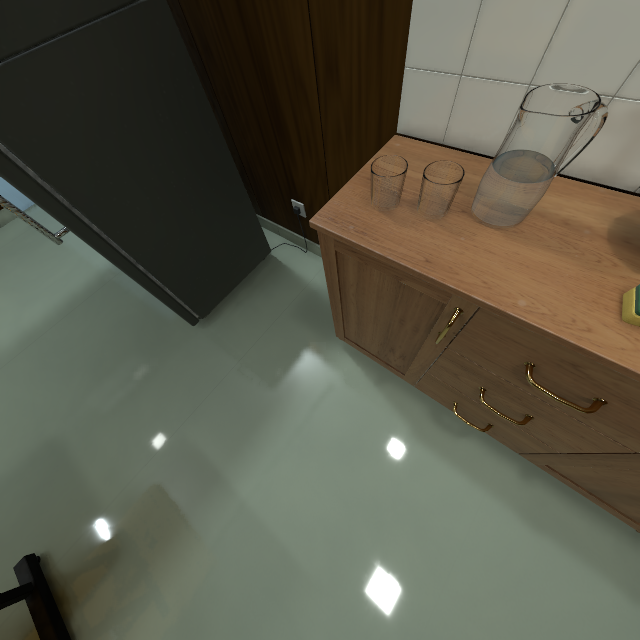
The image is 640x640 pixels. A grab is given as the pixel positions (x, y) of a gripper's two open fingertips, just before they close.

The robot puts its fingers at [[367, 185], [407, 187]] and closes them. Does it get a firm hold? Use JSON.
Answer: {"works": true}

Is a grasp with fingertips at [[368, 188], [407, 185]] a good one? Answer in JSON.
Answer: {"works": true}

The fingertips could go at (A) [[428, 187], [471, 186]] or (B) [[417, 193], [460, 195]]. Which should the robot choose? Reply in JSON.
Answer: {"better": "B", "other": "misses"}

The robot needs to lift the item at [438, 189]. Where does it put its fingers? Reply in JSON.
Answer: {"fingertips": [[416, 191], [458, 197]]}

